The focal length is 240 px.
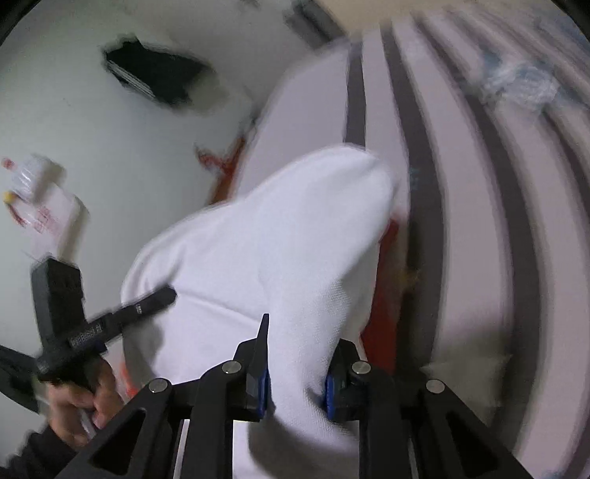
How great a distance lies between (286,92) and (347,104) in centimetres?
36.4

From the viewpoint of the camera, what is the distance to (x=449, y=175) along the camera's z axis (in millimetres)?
235

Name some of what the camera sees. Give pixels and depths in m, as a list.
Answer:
- striped bedspread (493, 229): 0.177 m
- red cloth (382, 312): 0.224 m
- black garment (157, 75): 1.382 m

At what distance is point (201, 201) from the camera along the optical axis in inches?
72.34

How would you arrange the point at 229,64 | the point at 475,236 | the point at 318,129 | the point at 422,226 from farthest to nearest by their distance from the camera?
the point at 229,64, the point at 318,129, the point at 422,226, the point at 475,236

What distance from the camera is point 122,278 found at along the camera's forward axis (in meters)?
1.286

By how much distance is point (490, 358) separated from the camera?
13.3 cm

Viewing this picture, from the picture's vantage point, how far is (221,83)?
1998 millimetres

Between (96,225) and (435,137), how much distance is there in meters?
1.729

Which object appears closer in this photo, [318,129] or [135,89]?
[318,129]

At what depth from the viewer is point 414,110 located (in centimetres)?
31.0

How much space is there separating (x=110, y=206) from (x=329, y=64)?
4.974 ft

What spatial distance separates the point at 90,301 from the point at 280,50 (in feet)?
7.629

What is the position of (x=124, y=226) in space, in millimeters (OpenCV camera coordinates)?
(-1145, -109, 1339)

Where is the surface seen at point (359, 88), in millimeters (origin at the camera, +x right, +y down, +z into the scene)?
(136, -323, 432)

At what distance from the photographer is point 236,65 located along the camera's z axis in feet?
5.811

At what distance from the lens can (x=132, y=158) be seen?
1401mm

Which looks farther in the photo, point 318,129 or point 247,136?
point 247,136
